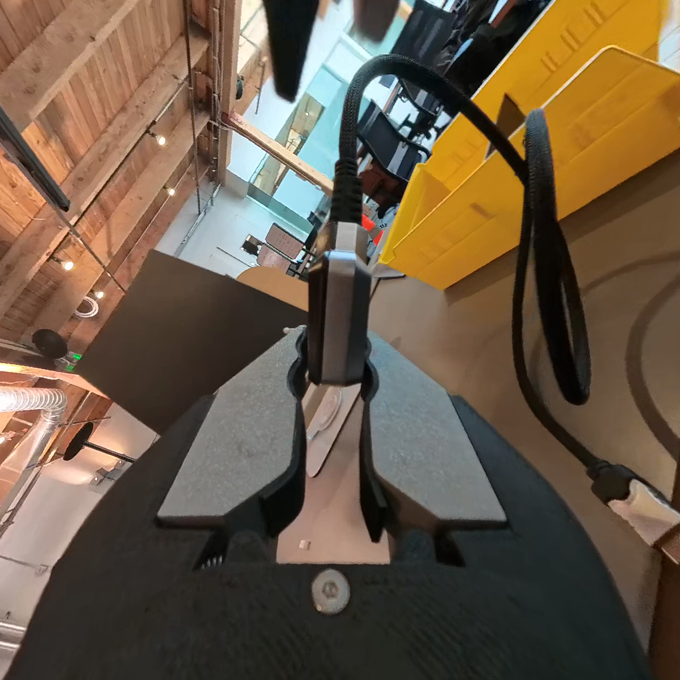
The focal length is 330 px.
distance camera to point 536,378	264mm
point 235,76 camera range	5164mm
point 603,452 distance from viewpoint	194mm
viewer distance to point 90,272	4708mm
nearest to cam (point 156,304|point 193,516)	point 193,516
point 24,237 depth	3482mm
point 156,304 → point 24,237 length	4246mm
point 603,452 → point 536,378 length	79mm
